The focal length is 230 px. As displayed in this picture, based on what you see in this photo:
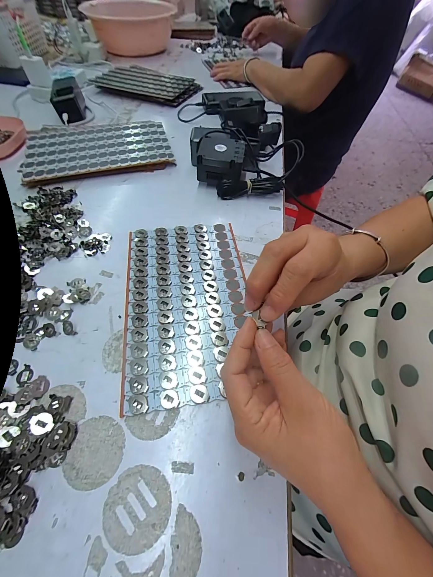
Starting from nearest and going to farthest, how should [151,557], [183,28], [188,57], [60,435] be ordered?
[151,557] < [60,435] < [188,57] < [183,28]

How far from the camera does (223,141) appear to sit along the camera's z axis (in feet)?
1.333

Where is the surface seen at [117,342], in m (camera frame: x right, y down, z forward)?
(-0.114, 0.062, 0.268)

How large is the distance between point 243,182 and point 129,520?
1.430 ft

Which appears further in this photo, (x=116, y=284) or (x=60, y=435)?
(x=116, y=284)

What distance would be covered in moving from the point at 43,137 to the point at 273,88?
0.570m

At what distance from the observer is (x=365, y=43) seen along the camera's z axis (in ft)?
1.768

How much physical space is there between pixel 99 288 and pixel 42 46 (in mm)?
1125

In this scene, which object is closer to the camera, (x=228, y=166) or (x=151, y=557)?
(x=151, y=557)

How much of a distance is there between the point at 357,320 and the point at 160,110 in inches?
26.65

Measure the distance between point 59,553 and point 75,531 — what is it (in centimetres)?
1.4

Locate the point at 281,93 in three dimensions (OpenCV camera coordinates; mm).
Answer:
(170, -513, 613)

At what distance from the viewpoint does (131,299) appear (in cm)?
29.5

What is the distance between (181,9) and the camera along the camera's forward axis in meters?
1.134

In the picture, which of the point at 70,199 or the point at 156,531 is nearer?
the point at 156,531

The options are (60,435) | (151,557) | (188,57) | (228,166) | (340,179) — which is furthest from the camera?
(340,179)

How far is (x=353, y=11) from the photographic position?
48.8 centimetres

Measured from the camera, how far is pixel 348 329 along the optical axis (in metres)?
0.255

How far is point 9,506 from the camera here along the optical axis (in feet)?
0.622

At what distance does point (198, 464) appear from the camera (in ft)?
0.688

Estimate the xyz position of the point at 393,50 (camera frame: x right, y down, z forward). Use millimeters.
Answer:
(461, -619, 608)

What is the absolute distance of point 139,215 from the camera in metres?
0.380

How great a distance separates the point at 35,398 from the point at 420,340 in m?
0.344
